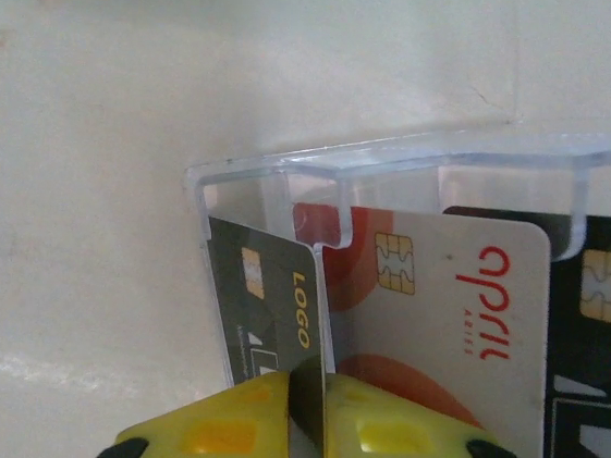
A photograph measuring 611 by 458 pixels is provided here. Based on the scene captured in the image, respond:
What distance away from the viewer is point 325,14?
0.112 m

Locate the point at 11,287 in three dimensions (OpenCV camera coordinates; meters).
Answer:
(-0.080, 0.016, 0.114)

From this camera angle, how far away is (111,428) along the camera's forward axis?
0.128 meters

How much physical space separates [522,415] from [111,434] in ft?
0.387

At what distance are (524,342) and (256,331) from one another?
57 millimetres

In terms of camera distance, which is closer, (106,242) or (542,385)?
(542,385)

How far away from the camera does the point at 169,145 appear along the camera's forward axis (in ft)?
0.370

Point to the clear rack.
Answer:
(390, 158)

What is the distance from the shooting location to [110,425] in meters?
0.128

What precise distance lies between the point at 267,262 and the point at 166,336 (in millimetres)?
55

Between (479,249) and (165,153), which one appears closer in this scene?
(479,249)

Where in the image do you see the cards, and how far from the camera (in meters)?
(467, 295), 0.068 meters

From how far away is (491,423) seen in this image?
7.0cm

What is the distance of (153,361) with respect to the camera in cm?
12.5

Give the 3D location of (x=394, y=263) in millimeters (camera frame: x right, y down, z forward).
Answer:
(17, 7, 80)

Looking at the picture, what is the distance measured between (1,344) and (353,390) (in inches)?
3.96

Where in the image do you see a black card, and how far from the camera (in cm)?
(267, 295), 9.1 cm

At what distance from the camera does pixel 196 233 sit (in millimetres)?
119

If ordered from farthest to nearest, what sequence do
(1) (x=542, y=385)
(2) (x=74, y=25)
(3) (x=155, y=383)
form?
(3) (x=155, y=383) → (2) (x=74, y=25) → (1) (x=542, y=385)

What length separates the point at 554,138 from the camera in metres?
0.131
